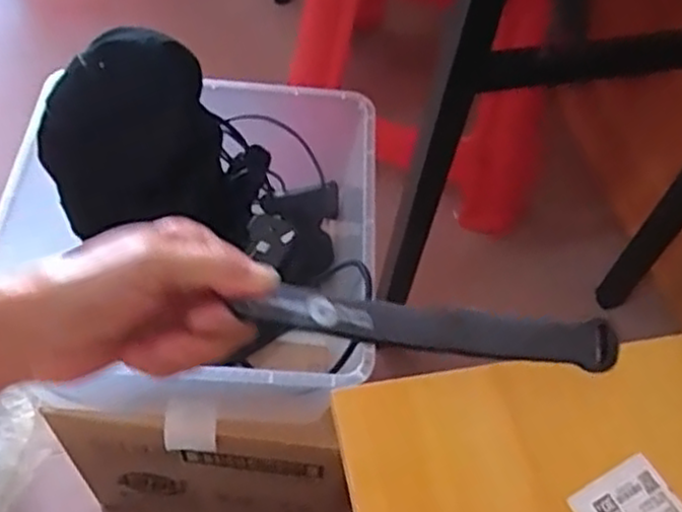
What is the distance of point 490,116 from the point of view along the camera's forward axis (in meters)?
1.070

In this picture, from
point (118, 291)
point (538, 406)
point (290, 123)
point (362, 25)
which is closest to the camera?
point (118, 291)

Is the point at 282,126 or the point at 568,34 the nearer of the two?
the point at 568,34

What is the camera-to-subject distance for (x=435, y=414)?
0.437 meters

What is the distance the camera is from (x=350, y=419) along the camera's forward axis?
42.7 centimetres

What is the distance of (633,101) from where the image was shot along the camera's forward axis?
1020 mm

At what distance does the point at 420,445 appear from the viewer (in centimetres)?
42.9

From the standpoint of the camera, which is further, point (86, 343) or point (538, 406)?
point (538, 406)

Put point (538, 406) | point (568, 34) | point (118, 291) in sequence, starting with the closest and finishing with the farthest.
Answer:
point (118, 291) < point (538, 406) < point (568, 34)

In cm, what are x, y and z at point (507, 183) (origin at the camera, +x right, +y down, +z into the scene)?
(25.1, -11.0, 112.0)

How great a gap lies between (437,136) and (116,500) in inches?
21.30

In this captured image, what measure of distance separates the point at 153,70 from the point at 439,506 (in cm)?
43.6

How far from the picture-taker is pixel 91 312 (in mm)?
290

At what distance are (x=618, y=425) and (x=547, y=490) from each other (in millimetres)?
65

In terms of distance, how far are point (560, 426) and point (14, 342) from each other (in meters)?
0.309

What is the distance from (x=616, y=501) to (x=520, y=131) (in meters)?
0.735

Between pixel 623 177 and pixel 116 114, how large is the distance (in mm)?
737

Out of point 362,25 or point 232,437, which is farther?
point 362,25

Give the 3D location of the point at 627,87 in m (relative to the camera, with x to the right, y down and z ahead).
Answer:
(0.389, -0.228, 1.012)

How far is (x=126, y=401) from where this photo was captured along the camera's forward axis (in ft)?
2.066

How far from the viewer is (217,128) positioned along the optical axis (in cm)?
69.0

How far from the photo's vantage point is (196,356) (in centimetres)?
31.5

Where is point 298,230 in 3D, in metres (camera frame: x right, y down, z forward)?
(-0.043, -0.026, 0.753)
